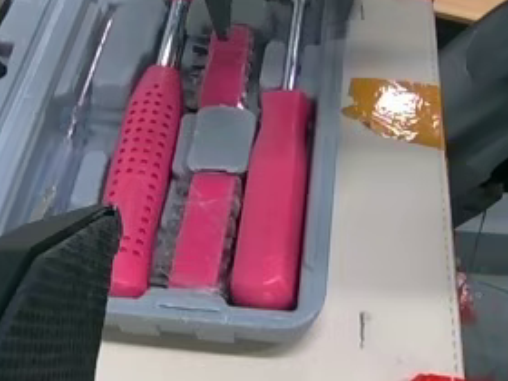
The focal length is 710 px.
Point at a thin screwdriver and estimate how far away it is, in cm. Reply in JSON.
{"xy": [140, 166], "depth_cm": 25.7}
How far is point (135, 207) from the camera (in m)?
0.25
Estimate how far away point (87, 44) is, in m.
0.30
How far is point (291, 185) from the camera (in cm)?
25.8
